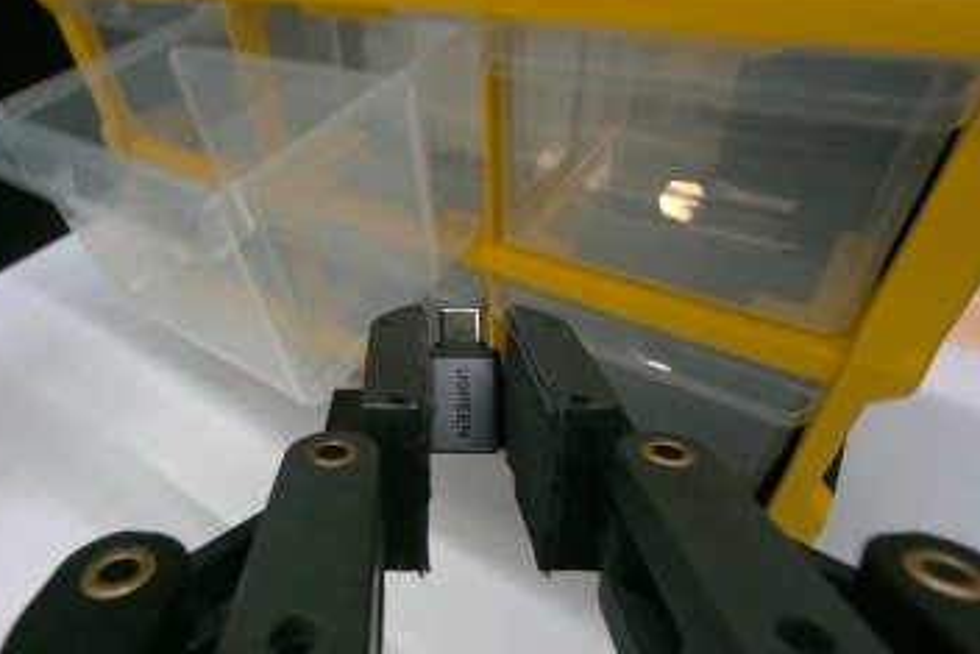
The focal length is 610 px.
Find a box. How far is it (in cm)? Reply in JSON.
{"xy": [719, 162], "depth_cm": 16.7}
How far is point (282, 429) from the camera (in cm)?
32.9
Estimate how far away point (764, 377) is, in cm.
19.1
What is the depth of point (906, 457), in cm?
27.7
